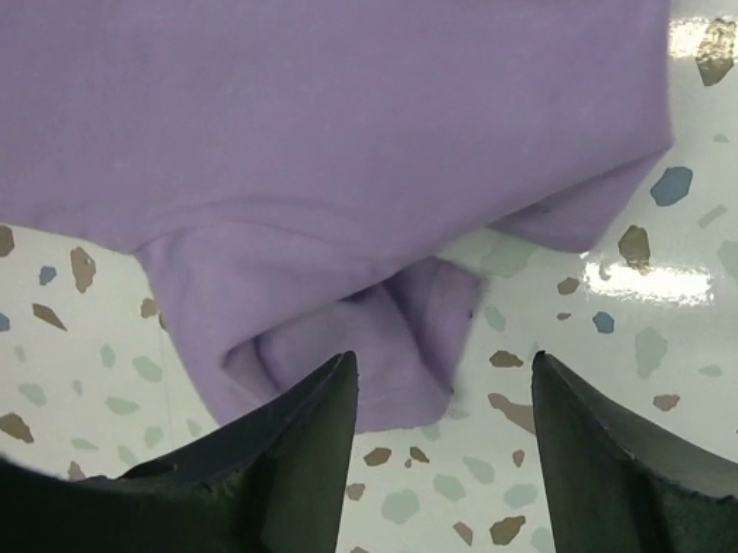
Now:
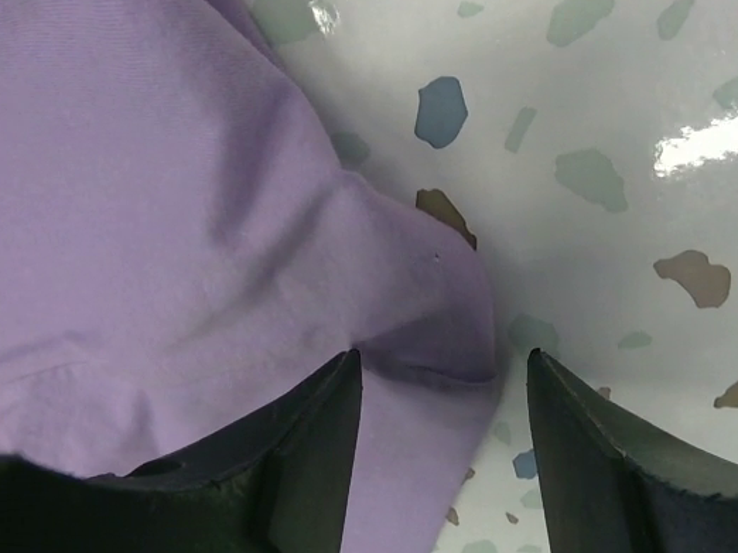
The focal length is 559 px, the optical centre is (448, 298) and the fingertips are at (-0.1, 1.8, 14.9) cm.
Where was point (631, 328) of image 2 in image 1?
[712, 362]
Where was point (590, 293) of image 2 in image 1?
[700, 330]
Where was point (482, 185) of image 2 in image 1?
[672, 238]
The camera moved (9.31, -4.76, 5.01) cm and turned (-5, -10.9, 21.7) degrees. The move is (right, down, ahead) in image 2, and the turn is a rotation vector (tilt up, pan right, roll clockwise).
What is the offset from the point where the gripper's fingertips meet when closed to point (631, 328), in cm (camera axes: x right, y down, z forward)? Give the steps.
Match in image 1: (712, 362)
Lens distortion: small
Without the rotation = (712, 362) rotated by (5, 10.9, -21.7) degrees = (851, 183)
Shift in x = 851 − 631 = 220 px
Pixels from centre = 851 − 448 = 403 px
Depth = (focal length × move right − pixels from centre × move ahead) / shift = (559 × 9.31 − 403 × 5.01) / 220 = (5204.29 − 2019.03) / 220 = 3185.26 / 220 = 14.5 cm
Right of the camera = (x − centre x) × depth / focal length = (631 − 448) × 14.5 / 559 = 4.7 cm
Down from the camera = (y − centre y) × depth / focal length = (328 − 298) × 14.5 / 559 = 0.8 cm
Offset = (right, down, depth) − fingertips = (4.7, 0.8, 14.5) − (-0.1, 1.8, 14.9) = (4.8, -1.0, -0.4) cm
Is that point where the fingertips would close? maybe
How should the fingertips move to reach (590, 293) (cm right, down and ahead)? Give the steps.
Match in image 1: (700, 330)
Lens distortion: small
Without the rotation = (700, 330) rotated by (5, 10.9, -21.7) degrees = (825, 154)
Shift in x = 825 − 590 = 235 px
Pixels from centre = 825 − 448 = 377 px
Depth = (focal length × move right − pixels from centre × move ahead) / shift = (559 × 9.31 − 377 × 5.01) / 235 = (5204.29 − 1888.77) / 235 = 3315.52 / 235 = 14.1 cm
Right of the camera = (x − centre x) × depth / focal length = (590 − 448) × 14.1 / 559 = 3.6 cm
Down from the camera = (y − centre y) × depth / focal length = (293 − 298) × 14.1 / 559 = -0.1 cm
Offset = (right, down, depth) − fingertips = (3.6, -0.1, 14.1) − (-0.1, 1.8, 14.9) = (3.7, -1.9, -0.8) cm
Is that point where the fingertips would close? no
